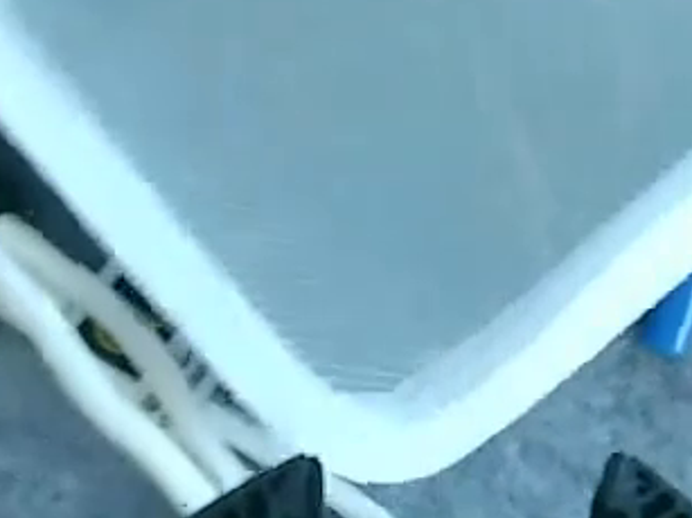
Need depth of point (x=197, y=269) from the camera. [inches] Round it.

7 in.

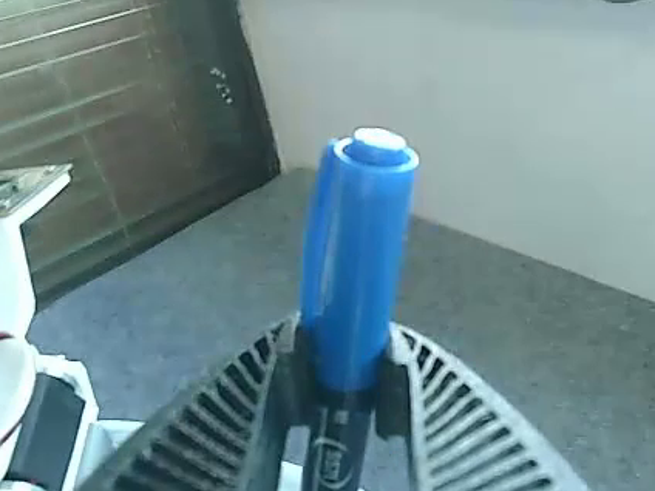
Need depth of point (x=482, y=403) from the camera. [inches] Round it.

4 in.

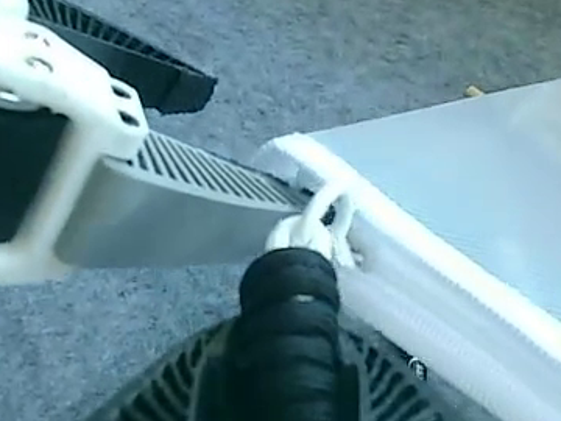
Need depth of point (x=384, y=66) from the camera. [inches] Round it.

14 in.

